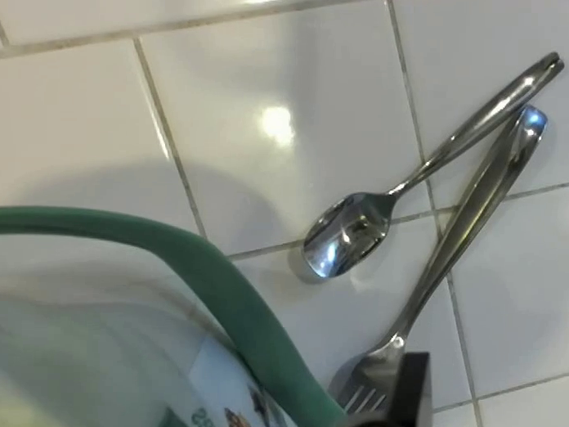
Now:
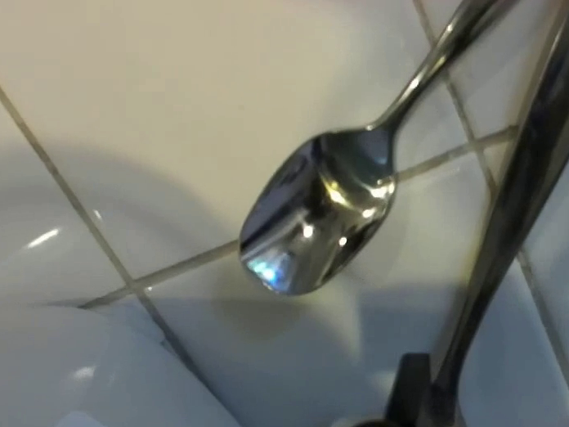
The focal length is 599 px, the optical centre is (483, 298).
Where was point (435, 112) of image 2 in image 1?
[417, 193]
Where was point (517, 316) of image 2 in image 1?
[441, 308]
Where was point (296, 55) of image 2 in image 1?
[352, 151]
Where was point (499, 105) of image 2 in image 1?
[450, 195]
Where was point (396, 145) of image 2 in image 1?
[394, 205]
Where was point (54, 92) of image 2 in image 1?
[207, 145]
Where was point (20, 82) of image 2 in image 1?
[189, 136]
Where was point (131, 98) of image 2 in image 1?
[252, 156]
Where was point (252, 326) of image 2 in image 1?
[284, 296]
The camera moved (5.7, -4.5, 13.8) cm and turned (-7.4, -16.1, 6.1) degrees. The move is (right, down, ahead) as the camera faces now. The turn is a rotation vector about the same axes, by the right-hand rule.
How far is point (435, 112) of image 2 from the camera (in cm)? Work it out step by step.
In image 1: (417, 193)
Lens distortion: small
Corrected for the turn = (417, 193) rotated by (7.4, 16.1, -6.1) degrees = (572, 109)
Parallax in x = 572 − 435 = 137 px
Pixels from centre = 572 − 483 = 89 px
Depth = (focal length × move right − pixels from centre × move ahead) / parallax = (599 × 5.7 − 89 × 13.8) / 137 = (3414.3 − 1228.2) / 137 = 2186.1 / 137 = 16.0 cm
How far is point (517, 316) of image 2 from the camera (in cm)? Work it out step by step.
In image 1: (441, 308)
Lens distortion: small
Corrected for the turn = (441, 308) rotated by (7.4, 16.1, -6.1) degrees = (609, 225)
Parallax in x = 609 − 517 = 92 px
Pixels from centre = 609 − 483 = 126 px
Depth = (focal length × move right − pixels from centre × move ahead) / parallax = (599 × 5.7 − 126 × 13.8) / 92 = (3414.3 − 1738.8) / 92 = 1675.5 / 92 = 18.2 cm
